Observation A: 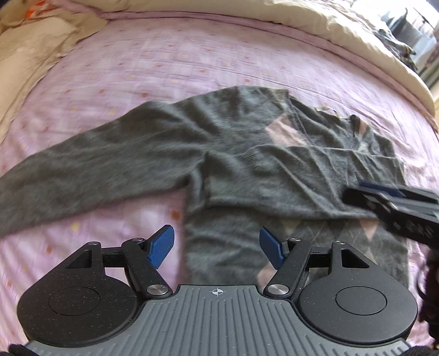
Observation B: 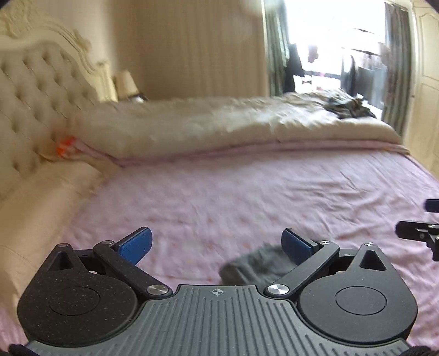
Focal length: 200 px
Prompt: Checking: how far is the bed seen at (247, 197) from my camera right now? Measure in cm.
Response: Approximately 59.5 cm.

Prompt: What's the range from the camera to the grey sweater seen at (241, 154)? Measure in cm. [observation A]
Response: Approximately 26.2 cm.

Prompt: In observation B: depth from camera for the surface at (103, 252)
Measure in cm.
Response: Approximately 8.2 cm.

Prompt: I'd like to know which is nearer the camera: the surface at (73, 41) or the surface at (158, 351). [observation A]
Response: The surface at (158, 351).

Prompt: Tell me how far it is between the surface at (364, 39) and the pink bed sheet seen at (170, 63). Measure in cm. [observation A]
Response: Approximately 66.9 cm.

